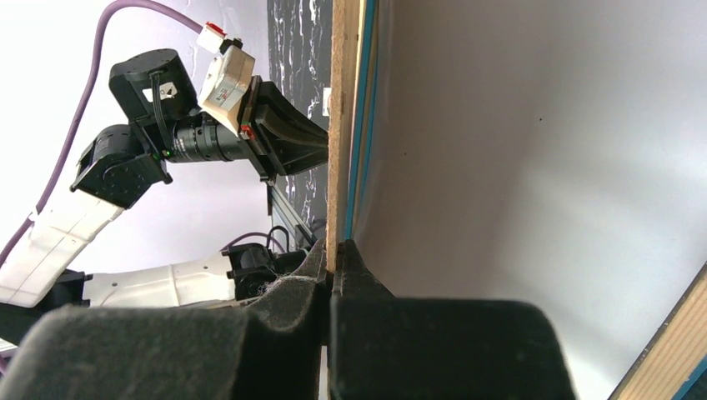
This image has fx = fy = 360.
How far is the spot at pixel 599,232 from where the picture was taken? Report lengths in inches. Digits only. 7.6
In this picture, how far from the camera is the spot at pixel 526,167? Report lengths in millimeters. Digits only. 227
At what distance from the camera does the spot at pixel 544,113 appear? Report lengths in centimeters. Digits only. 21.0
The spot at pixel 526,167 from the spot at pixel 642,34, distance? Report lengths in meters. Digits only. 0.087
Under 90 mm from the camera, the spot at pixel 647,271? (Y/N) N
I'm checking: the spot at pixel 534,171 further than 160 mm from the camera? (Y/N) Y
